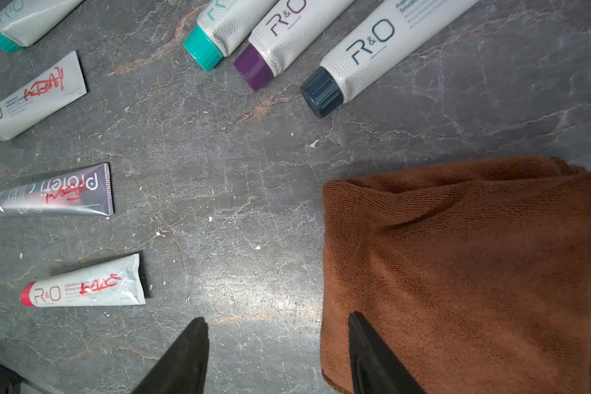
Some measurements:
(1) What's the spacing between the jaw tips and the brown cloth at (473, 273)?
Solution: Estimated at 12.6 cm.
